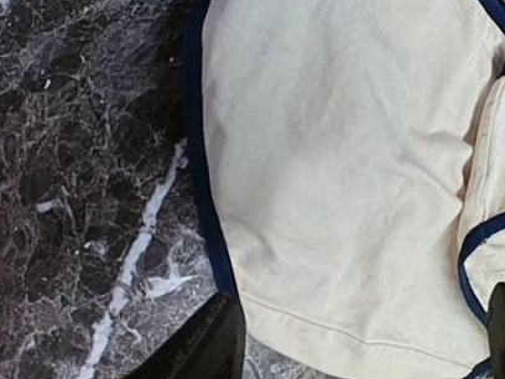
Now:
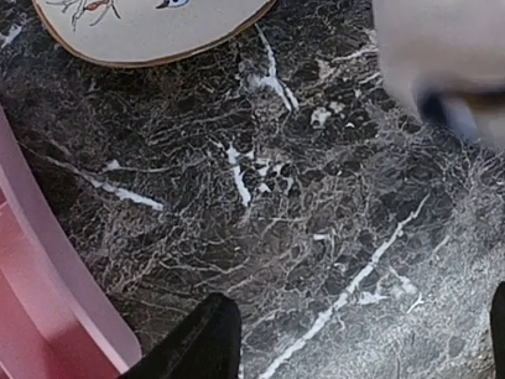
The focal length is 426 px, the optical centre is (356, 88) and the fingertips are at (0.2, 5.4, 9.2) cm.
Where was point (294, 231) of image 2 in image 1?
[6, 207]
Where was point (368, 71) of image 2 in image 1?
out of view
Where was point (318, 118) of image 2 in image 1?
out of view
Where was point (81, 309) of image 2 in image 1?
out of view
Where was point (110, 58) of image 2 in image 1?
out of view
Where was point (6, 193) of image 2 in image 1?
out of view
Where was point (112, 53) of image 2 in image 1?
out of view
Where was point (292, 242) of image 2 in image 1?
[10, 225]
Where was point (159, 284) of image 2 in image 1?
out of view
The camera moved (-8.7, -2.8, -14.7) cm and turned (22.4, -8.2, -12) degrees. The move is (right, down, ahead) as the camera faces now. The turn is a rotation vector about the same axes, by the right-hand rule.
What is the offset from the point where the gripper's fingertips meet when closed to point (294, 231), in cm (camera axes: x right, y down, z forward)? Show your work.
In image 1: (6, 207)
Lens distortion: too large to triangulate
Depth: about 26.3 cm
Right of the camera: about -4.1 cm
Down from the camera: about 9.2 cm
Offset = (right, down, depth) - fingertips = (-4.1, 9.2, 26.3) - (0.2, 5.4, 9.2) = (-4.3, 3.8, 17.1) cm
If I closed now, would that point be between the fingertips? no
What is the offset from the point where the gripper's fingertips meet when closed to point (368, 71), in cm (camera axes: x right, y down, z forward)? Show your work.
In image 1: out of view, so can't triangulate
Depth: about 32.1 cm
Right of the camera = (x - centre x) * depth / focal length = (368 - 356) * 32.1 / 426 = 0.9 cm
Down from the camera = (y - centre y) * depth / focal length = (71 - 88) * 32.1 / 426 = -1.3 cm
Offset = (right, down, depth) - fingertips = (0.9, -1.3, 32.1) - (0.2, 5.4, 9.2) = (0.7, -6.7, 22.9) cm
If I closed now, would that point be between the fingertips? no
